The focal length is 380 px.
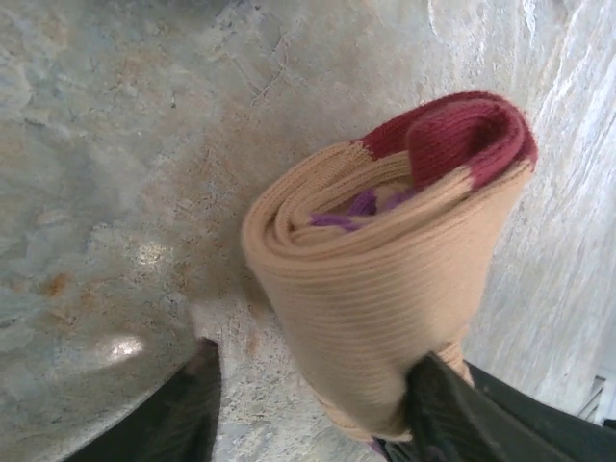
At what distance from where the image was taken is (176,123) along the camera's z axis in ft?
0.274

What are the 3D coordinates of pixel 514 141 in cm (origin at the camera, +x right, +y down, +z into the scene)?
(4.1, -1.8, 7.5)

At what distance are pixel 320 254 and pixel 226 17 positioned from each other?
58 mm

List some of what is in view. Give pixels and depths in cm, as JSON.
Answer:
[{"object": "beige sock", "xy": [385, 289], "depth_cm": 7.1}]

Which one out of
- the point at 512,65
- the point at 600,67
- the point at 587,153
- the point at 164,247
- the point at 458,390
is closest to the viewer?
the point at 458,390

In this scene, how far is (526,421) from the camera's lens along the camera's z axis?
0.094m

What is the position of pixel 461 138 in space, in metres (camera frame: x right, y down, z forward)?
(0.033, -0.020, 0.081)

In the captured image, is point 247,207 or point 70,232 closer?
point 70,232

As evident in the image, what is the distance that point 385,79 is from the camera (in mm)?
121

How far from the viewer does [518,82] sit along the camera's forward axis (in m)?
0.177

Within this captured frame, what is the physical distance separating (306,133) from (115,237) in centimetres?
5.6

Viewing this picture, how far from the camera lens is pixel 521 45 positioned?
6.74 inches

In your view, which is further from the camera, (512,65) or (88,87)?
(512,65)

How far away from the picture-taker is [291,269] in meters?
0.074

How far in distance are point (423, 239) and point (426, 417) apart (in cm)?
3.8

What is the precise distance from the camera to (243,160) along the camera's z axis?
0.315ft

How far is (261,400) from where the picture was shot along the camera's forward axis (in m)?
0.119

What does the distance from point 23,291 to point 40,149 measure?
2.8 centimetres
